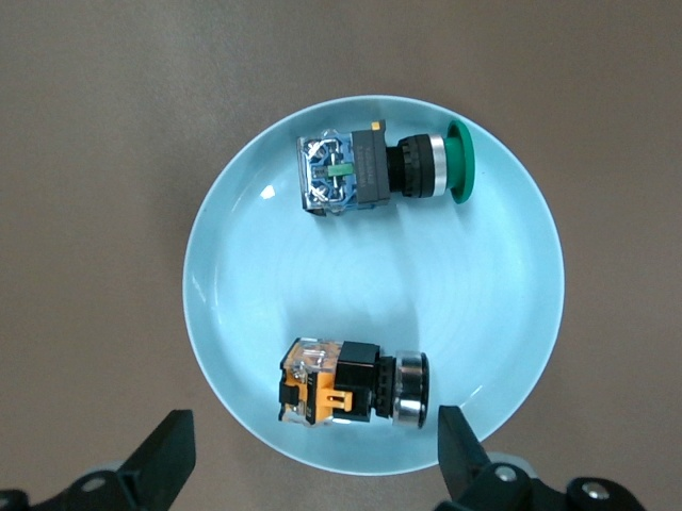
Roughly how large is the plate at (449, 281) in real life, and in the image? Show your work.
True size ≈ 18.2 cm
Edges: (183, 285), (563, 285)
Size in pixels = 563 - 183 = 380 px
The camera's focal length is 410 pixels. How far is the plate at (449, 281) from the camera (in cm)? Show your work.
Depth = focal length × true size / size in pixels = 410 × 18.2 / 380 = 19.6 cm
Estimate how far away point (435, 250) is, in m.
0.212
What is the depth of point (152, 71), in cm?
20.6
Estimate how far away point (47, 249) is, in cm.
20.9
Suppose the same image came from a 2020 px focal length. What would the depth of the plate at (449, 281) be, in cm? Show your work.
Depth = focal length × true size / size in pixels = 2020 × 18.2 / 380 = 96.7 cm
